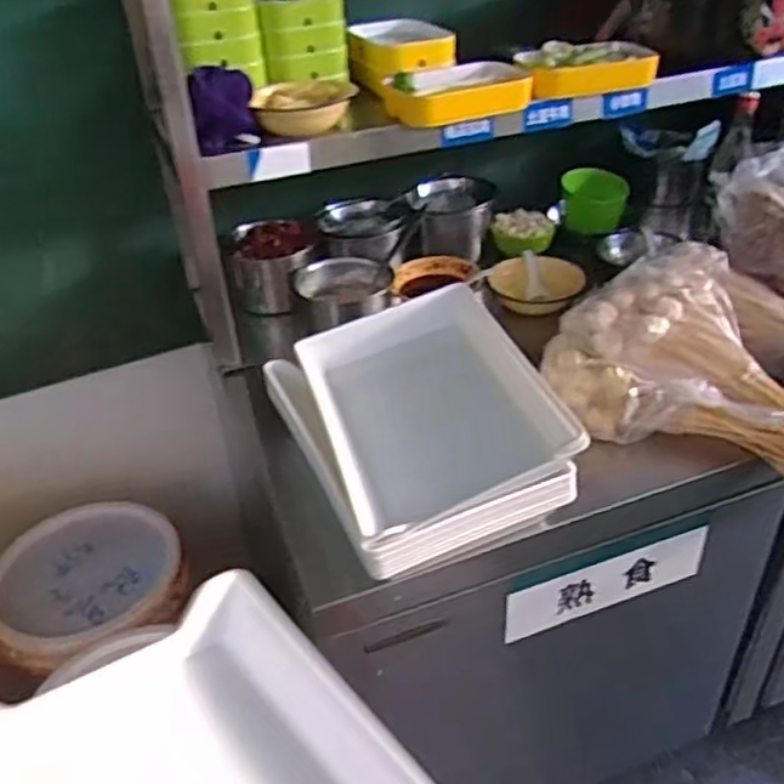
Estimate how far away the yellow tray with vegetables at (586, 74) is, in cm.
110.6
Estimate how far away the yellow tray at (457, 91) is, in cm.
107.0
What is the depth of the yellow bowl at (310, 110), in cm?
102.9
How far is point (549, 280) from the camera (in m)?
1.190
